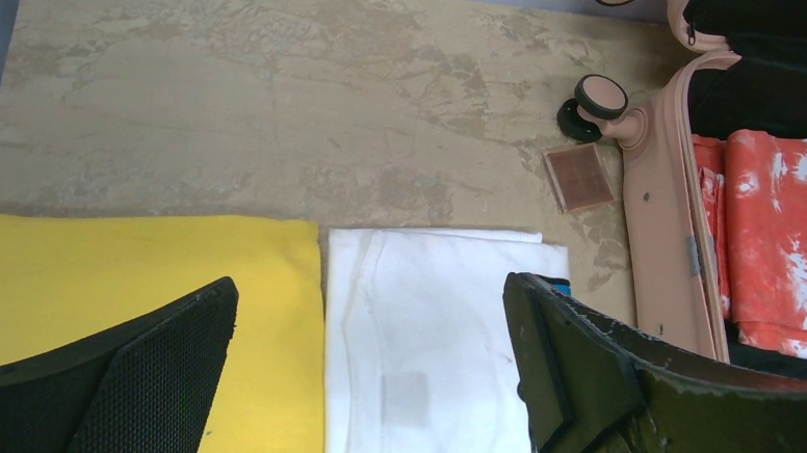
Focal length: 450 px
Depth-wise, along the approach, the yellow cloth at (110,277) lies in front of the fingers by 4 in.
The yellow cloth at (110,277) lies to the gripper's left.
